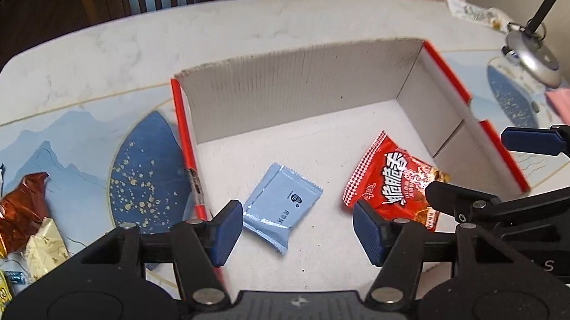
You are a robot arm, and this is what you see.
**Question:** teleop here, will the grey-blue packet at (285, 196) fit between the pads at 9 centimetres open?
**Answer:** Yep

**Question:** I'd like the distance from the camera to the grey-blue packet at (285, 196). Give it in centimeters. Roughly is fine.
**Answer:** About 29 centimetres

